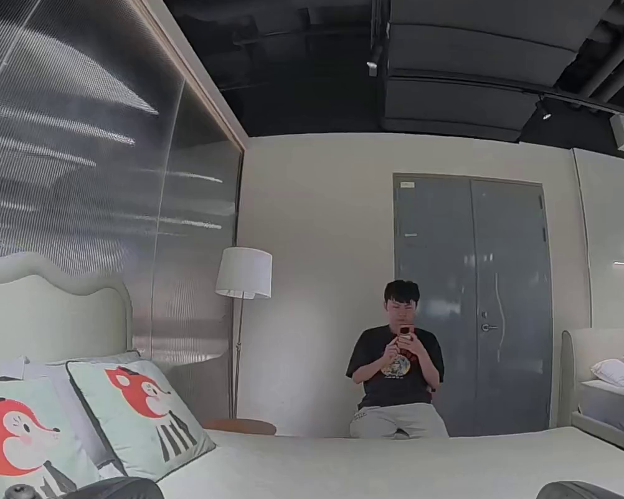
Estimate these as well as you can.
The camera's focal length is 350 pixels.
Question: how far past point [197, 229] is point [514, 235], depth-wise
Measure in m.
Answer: 0.39 m

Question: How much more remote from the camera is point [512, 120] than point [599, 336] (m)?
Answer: 0.43 m

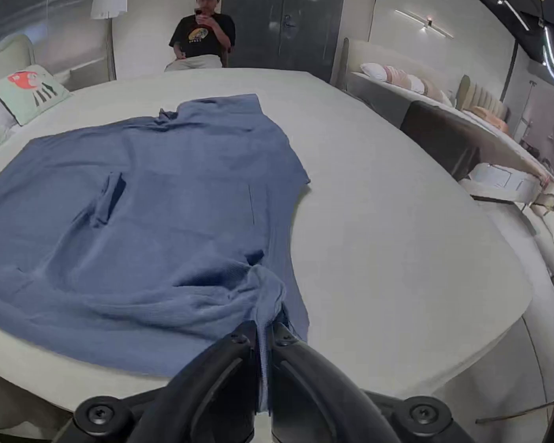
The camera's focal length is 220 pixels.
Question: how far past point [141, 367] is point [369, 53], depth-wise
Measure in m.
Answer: 2.09 m

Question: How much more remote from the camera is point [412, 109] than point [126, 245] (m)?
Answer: 1.25 m

